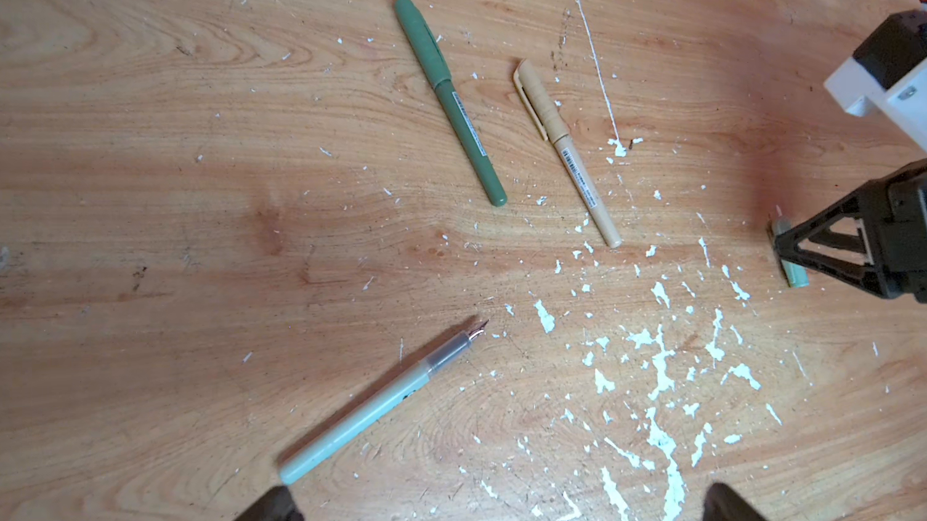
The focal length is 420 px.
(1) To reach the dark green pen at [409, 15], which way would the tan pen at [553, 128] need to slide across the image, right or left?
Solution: left
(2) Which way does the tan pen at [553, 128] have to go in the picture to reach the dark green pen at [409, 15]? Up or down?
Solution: up
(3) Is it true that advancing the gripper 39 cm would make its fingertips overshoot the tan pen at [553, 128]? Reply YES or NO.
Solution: YES
